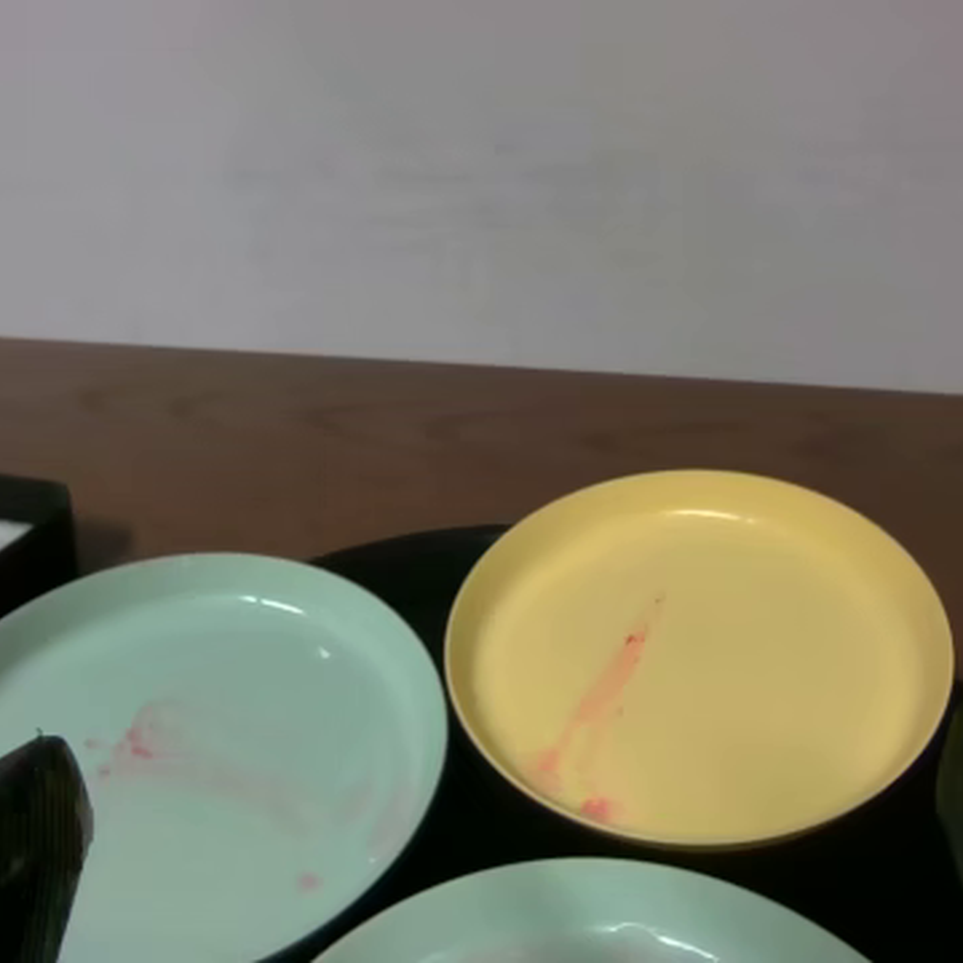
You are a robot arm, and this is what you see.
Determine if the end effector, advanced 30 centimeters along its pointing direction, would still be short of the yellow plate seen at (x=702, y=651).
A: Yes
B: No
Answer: B: No
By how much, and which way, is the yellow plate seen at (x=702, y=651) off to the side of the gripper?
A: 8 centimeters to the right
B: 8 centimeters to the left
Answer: A: 8 centimeters to the right
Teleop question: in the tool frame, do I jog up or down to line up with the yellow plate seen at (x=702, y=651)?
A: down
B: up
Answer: A: down
